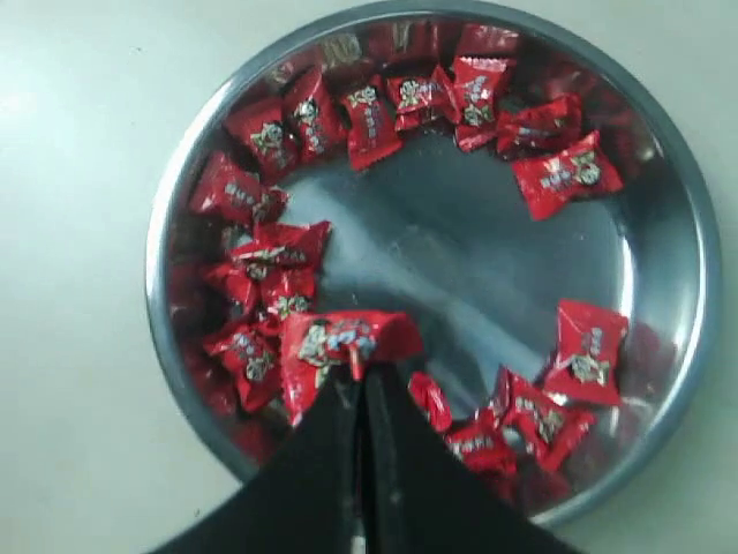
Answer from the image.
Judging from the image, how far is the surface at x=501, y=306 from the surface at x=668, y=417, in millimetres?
about 78 mm
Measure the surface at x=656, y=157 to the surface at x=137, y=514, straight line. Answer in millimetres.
about 275 mm
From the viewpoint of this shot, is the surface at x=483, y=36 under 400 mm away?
yes
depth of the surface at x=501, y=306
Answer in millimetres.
about 262 mm
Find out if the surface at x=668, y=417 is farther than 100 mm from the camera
yes
